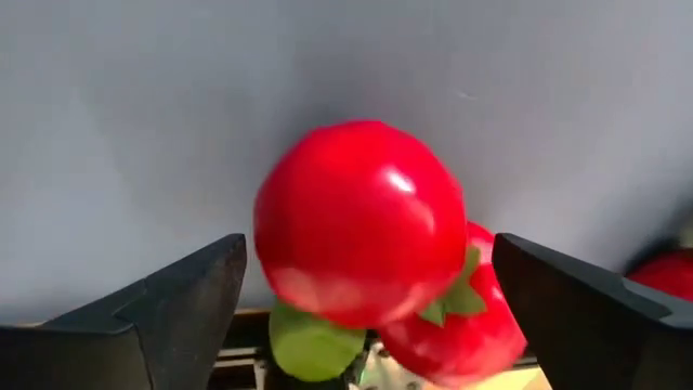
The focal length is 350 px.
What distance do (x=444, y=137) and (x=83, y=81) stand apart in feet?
0.43

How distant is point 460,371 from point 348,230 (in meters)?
0.09

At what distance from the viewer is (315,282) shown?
0.11 metres

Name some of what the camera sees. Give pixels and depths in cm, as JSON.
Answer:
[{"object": "lime", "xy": [309, 346], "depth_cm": 16.5}, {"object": "tomato", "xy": [363, 221], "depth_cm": 10.2}]

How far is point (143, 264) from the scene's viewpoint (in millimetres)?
174

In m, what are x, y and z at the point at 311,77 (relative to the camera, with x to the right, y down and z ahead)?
(-0.012, -0.042, 0.123)

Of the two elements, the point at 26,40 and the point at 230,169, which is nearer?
the point at 26,40

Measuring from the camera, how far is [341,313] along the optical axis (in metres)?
0.11

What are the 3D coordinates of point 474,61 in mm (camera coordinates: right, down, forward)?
(47, -49, 127)

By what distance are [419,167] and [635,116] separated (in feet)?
0.39

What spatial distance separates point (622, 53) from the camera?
0.433 feet

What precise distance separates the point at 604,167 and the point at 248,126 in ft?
0.56

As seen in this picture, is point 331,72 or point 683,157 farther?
point 683,157

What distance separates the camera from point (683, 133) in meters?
0.16

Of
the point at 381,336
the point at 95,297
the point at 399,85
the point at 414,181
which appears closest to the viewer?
the point at 414,181

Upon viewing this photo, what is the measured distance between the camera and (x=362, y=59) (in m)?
0.12

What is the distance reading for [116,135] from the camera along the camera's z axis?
12.8 centimetres

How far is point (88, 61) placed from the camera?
111 mm
